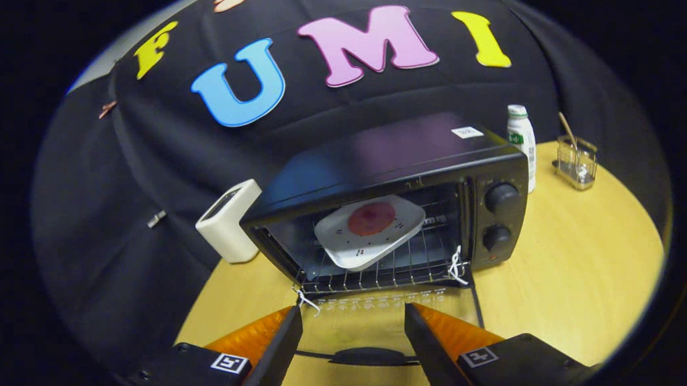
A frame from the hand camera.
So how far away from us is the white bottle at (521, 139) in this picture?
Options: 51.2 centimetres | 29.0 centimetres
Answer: 29.0 centimetres
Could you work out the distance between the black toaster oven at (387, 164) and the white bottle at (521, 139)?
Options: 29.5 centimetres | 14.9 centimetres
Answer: 29.5 centimetres
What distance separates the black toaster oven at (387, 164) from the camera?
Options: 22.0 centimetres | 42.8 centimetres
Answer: 22.0 centimetres
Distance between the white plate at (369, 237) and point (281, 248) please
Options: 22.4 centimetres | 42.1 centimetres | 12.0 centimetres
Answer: 12.0 centimetres
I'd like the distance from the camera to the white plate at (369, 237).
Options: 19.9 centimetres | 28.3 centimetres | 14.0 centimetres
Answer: 28.3 centimetres
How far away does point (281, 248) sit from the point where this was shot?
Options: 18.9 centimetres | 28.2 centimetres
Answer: 28.2 centimetres
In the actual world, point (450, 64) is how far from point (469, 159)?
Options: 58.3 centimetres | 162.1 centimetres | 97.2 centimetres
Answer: 58.3 centimetres
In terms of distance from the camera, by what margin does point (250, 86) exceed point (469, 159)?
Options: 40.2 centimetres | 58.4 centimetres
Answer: 40.2 centimetres
